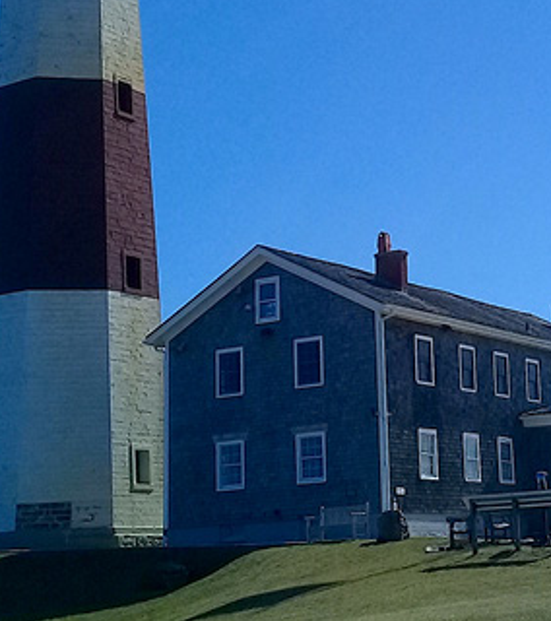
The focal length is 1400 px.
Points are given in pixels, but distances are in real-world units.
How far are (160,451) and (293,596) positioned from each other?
1644 cm

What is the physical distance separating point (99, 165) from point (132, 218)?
1884 mm

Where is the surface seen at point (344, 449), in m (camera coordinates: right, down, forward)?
(1.77, 3.55, 35.89)

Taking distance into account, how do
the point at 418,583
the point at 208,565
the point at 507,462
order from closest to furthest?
the point at 418,583 < the point at 208,565 < the point at 507,462

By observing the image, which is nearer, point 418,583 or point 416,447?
point 418,583

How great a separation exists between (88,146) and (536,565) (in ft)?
67.0

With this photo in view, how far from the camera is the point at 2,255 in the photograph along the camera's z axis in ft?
132

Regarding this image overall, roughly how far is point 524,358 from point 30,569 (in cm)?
1615

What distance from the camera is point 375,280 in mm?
39407

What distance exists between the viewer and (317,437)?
120ft

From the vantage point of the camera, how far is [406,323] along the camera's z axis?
3676cm

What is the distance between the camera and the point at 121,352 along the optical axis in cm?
4024

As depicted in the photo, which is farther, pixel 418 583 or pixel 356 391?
pixel 356 391

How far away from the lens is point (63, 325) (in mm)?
39451

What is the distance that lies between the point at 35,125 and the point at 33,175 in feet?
5.16

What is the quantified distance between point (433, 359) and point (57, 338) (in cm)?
1049

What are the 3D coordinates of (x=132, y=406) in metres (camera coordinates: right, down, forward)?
(-4.08, 2.75, 40.61)

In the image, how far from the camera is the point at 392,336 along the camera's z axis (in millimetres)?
36114

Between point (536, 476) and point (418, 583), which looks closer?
point (418, 583)

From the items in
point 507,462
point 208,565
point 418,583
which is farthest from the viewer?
point 507,462

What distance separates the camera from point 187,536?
1519 inches

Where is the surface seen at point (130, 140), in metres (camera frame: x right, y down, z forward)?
(-4.30, -5.06, 41.69)

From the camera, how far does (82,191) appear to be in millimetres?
40058
